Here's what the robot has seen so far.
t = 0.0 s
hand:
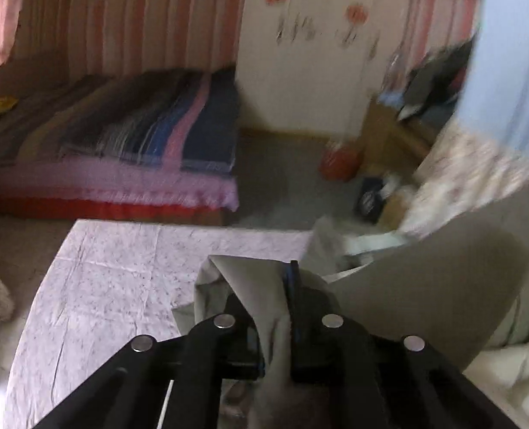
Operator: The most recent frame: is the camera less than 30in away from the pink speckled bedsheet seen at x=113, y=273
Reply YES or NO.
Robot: YES.
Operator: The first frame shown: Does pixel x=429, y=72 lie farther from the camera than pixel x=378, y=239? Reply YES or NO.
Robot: YES.
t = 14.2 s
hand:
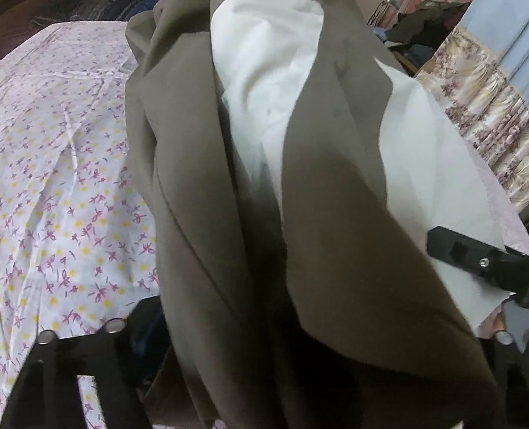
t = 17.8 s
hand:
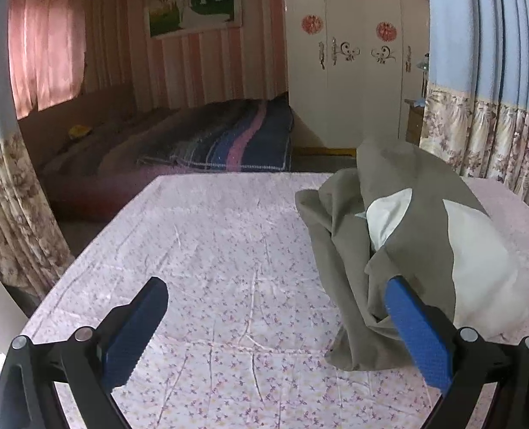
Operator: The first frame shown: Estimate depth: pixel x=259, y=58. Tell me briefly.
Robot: About 80.9in from the camera.
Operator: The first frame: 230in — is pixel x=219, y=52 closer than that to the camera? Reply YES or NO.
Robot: YES.
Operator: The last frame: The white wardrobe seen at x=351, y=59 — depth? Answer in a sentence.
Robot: I'd say 85.7in.
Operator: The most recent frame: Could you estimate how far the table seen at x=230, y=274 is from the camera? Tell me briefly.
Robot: Close to 14.5in.
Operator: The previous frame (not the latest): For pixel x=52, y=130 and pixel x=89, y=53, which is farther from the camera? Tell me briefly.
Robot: Farther: pixel x=89, y=53
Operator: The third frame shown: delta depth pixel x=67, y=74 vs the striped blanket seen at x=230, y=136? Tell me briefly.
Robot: Looks like 12.2in.
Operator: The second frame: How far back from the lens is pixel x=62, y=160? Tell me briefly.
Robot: Somewhere near 5.0in.
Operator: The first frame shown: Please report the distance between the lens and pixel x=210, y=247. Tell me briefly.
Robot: 16.1in or so.
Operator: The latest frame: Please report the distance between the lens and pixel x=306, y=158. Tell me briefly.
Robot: 106.0in or so.
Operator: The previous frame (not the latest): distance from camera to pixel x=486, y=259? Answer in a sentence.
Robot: It's 3.9in away.
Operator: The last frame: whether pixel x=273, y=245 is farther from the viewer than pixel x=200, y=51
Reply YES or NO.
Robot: NO.
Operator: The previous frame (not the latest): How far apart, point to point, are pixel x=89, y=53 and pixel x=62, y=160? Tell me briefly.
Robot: 6.5in or so.
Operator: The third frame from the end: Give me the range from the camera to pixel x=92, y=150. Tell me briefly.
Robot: Looks like 40.0in.
